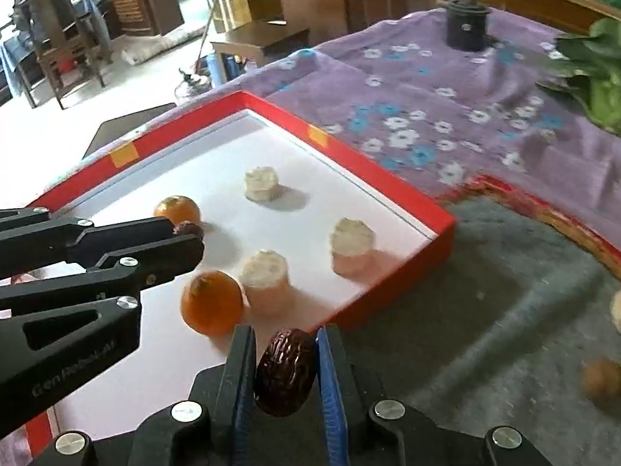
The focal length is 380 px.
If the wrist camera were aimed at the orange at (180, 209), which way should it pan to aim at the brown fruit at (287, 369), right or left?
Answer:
Right.
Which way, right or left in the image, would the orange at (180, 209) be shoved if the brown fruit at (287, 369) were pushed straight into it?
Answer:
Left.
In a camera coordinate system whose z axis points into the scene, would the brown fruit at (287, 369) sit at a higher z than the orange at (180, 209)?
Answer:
No.
